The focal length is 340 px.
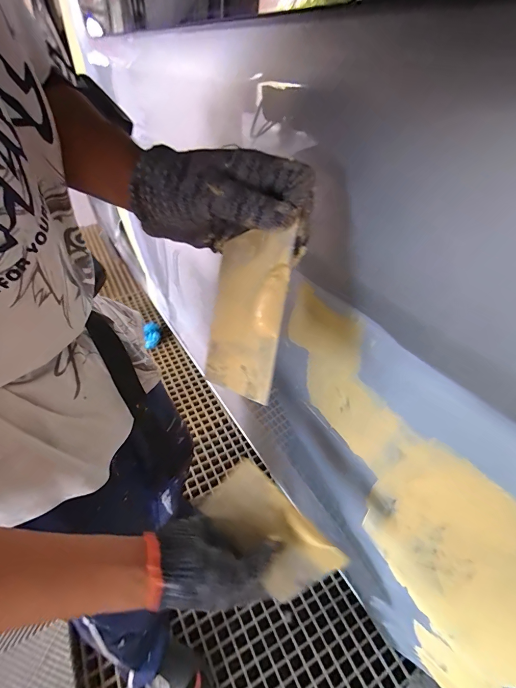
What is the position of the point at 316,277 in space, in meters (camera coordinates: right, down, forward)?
(0.062, -0.071, 0.357)

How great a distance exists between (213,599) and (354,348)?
10.32 inches

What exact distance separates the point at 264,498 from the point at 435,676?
382 mm

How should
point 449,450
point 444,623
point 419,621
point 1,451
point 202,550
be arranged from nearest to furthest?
point 449,450 → point 202,550 → point 1,451 → point 444,623 → point 419,621

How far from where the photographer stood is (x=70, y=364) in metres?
0.396

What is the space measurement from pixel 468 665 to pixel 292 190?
534 mm

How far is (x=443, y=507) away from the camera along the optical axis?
0.307 m

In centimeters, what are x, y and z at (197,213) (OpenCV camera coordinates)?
(-4.2, -9.1, 23.3)

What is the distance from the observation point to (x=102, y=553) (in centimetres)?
30.4

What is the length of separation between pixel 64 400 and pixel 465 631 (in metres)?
0.502

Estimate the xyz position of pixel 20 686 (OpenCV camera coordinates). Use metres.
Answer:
(-0.587, 0.848, 0.838)

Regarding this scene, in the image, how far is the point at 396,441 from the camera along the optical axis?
33.1 centimetres

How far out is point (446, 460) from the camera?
0.287 m

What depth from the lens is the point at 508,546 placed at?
0.264 m

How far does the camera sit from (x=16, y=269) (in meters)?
0.266

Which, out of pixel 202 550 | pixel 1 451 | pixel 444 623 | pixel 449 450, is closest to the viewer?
pixel 449 450

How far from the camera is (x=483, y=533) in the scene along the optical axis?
0.280m

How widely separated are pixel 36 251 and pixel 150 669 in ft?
3.250

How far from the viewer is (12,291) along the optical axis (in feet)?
0.917

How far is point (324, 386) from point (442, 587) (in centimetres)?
24.0

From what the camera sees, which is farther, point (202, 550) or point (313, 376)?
point (313, 376)

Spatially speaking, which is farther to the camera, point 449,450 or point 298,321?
point 298,321

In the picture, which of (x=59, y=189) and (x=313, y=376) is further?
(x=313, y=376)
